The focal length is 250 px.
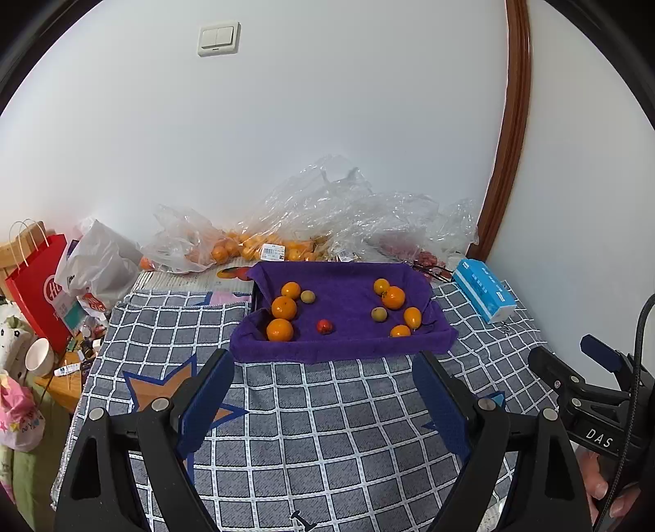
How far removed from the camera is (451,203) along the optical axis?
2.103 feet

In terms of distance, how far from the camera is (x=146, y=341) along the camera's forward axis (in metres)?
0.335

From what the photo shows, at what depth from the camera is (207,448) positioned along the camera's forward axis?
8.83 inches

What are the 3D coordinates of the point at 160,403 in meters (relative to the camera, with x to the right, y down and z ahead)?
(-0.055, 0.041, 0.065)

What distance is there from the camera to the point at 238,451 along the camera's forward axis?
0.751 feet

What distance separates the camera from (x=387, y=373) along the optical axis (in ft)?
1.156

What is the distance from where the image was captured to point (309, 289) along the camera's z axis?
48.3 cm

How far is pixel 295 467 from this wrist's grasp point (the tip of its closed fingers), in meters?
0.195

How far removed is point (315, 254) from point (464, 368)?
380 mm

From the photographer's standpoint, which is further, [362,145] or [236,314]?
[362,145]

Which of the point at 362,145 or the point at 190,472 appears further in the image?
the point at 362,145

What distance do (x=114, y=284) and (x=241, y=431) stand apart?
19.33 inches

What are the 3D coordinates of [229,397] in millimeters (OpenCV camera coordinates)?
(-122, 148, 288)

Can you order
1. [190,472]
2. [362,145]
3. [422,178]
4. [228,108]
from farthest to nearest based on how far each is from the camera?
[422,178]
[362,145]
[228,108]
[190,472]

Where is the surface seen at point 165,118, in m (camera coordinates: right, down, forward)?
(-0.354, -0.372, 0.388)

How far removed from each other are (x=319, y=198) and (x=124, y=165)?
503mm

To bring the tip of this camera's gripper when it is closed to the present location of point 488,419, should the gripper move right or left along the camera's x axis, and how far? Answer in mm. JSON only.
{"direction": "right", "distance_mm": 54}

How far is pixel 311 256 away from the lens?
0.544m

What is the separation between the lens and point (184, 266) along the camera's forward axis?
0.446 metres

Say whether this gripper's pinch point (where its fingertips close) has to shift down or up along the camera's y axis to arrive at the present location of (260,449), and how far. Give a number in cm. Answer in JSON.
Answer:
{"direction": "down", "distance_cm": 15.4}

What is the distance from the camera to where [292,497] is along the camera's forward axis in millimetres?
196

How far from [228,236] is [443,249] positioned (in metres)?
0.551

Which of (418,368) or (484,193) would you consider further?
(484,193)

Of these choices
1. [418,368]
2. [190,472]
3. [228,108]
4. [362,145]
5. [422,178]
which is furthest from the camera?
[422,178]

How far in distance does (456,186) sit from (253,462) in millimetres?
770

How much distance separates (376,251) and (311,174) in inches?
8.47

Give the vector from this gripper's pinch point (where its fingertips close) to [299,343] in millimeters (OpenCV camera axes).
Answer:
(-33, 47, 207)
